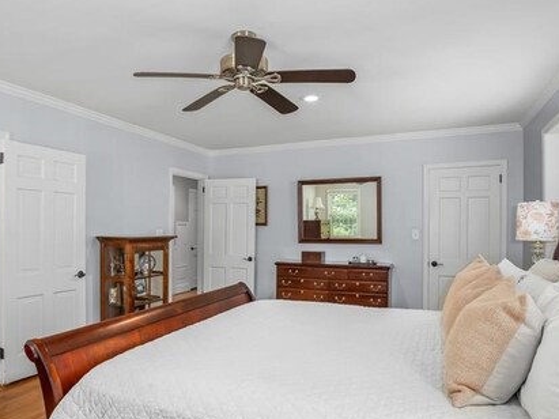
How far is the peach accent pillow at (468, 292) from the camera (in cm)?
200.6
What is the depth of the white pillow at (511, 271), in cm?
236.3
